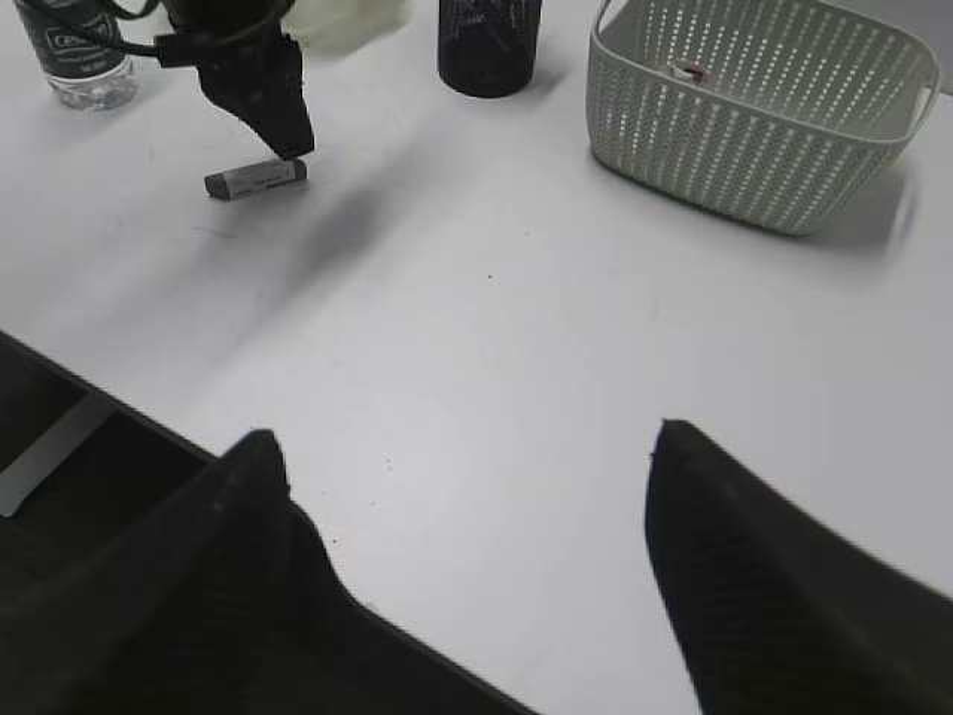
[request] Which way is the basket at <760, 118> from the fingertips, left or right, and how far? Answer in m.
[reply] right by 0.171m
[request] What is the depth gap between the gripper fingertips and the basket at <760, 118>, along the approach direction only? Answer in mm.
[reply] 330mm
